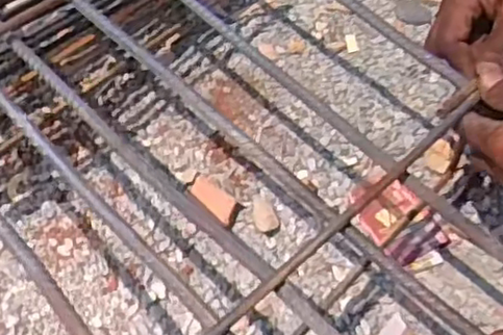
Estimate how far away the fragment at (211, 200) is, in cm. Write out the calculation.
Edge pixels: (194, 179), (235, 218)
Real size ≈ 5.1 cm
Size in the image = √((235 − 194)² + (218 − 179)²) = 57 px
Focal length ≈ 720 px
Distance = focal length × real size / size in the image = 720 × 5.1 / 57 = 64.4 cm
